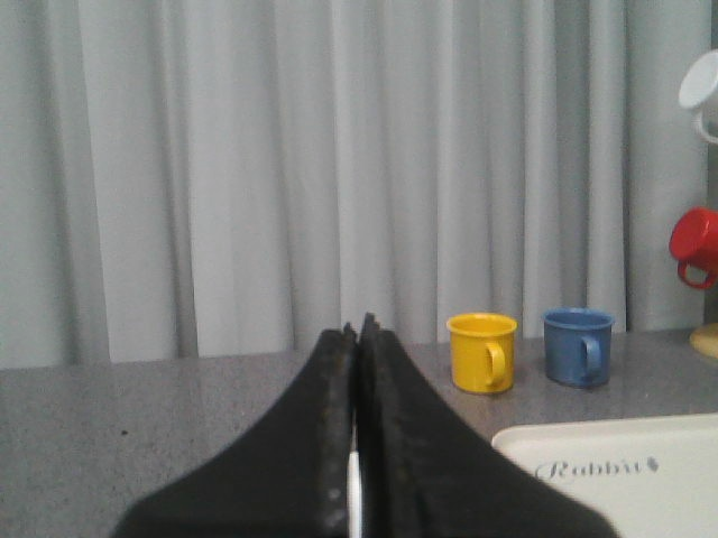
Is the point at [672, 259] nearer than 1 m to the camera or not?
Yes
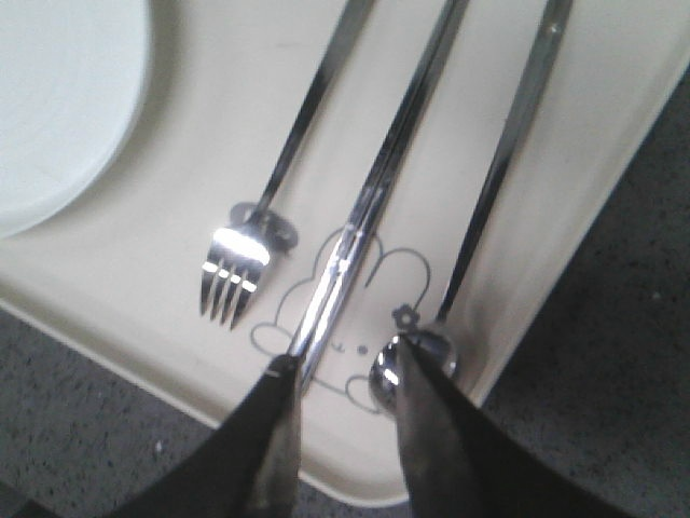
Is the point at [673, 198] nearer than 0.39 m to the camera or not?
Yes
